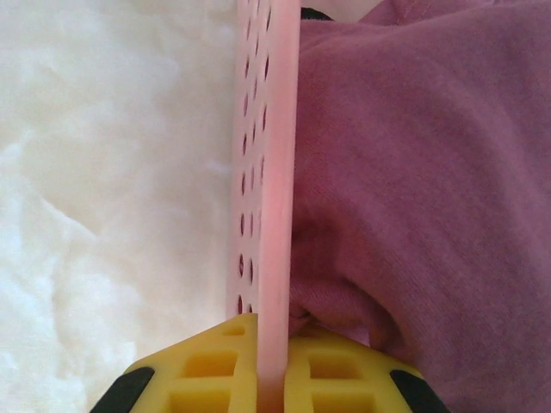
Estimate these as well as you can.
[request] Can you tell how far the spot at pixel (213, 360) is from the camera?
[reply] 7.1 centimeters.
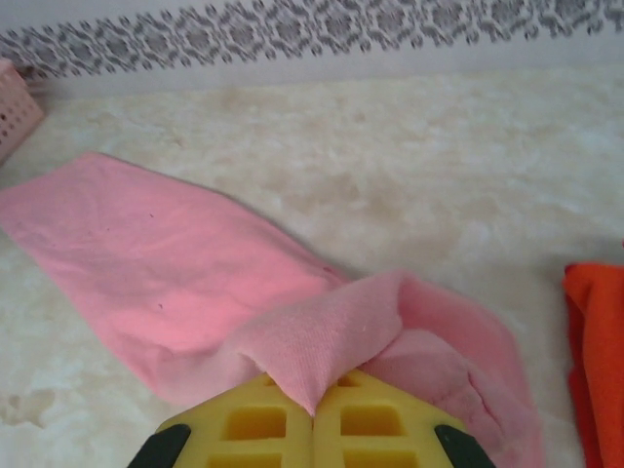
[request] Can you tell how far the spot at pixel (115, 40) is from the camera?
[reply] 50.0 centimeters.
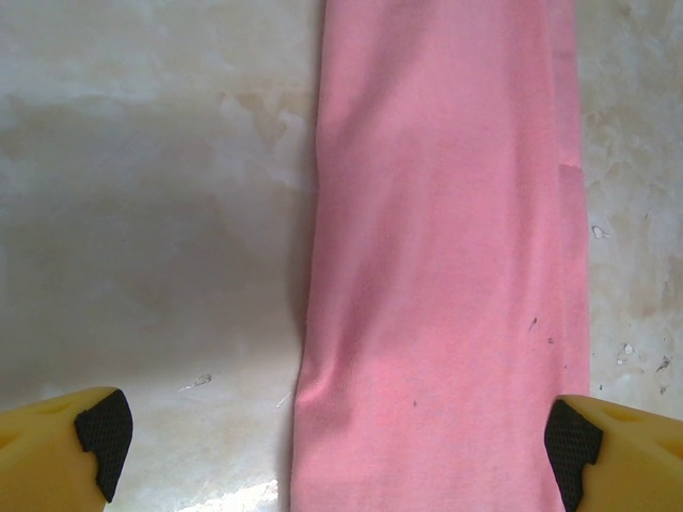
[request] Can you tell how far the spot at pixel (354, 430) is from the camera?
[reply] 16.5 centimeters.
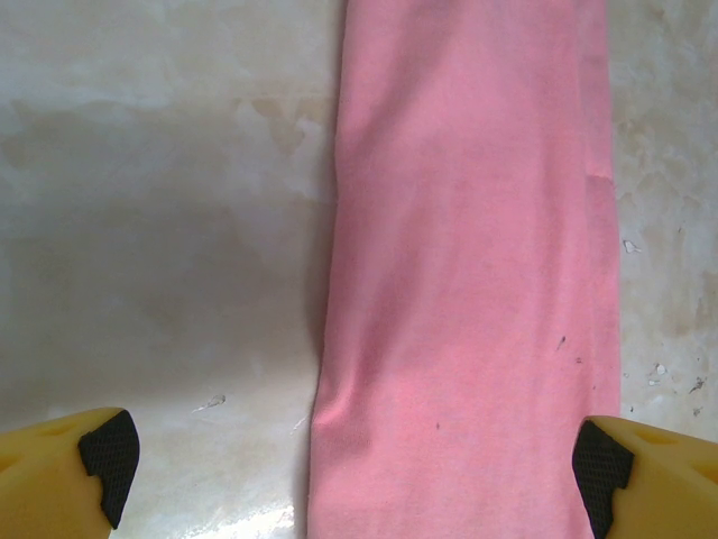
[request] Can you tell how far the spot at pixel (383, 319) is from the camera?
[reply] 17.1 centimeters.
